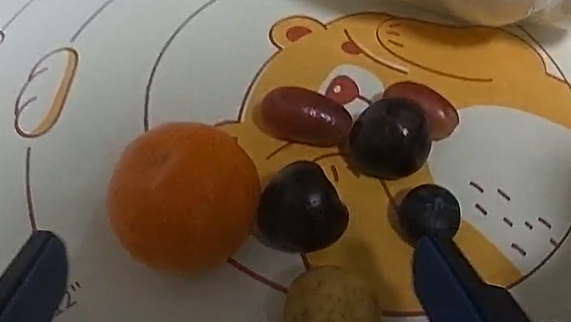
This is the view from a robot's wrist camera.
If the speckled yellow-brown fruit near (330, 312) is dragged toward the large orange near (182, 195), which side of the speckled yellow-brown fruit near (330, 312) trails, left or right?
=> Right.
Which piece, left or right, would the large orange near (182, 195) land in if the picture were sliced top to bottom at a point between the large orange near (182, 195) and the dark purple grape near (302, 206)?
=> Left.
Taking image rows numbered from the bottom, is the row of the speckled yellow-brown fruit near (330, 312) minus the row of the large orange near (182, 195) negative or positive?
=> Negative.
